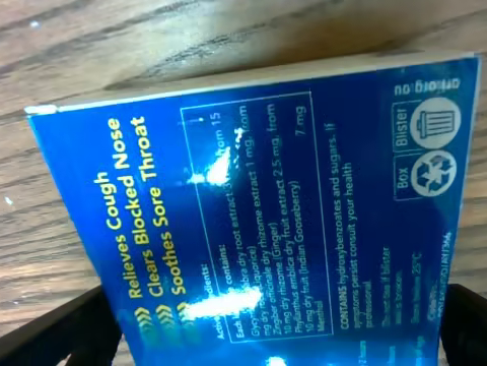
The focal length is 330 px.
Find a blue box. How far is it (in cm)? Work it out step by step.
Pixel: (260, 184)
Edges: (69, 212), (460, 208)
Size in pixels = √((460 − 69)² + (212 − 208)²) = 391 px
Actual size ≈ 7.8 cm
Depth = focal length × actual size ÷ size in pixels = 330 × 7.8 ÷ 391 = 6.6 cm
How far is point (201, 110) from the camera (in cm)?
5.9
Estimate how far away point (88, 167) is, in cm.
6.3
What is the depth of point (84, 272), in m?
0.111
